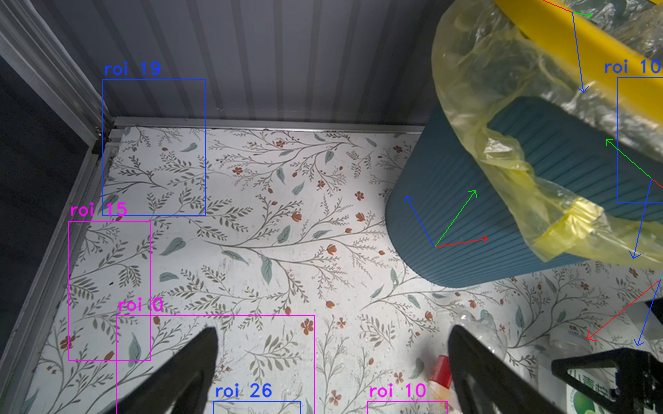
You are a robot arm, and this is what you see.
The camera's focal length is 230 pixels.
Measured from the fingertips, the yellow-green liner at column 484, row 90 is 6.1 inches away.
